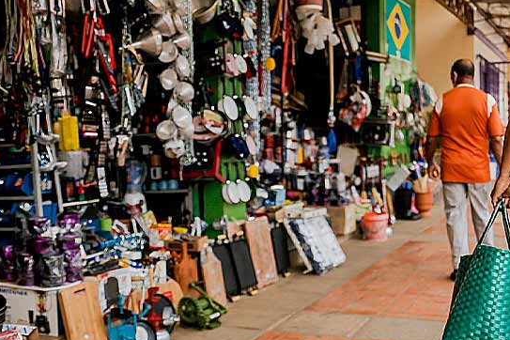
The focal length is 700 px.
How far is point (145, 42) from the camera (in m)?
4.844
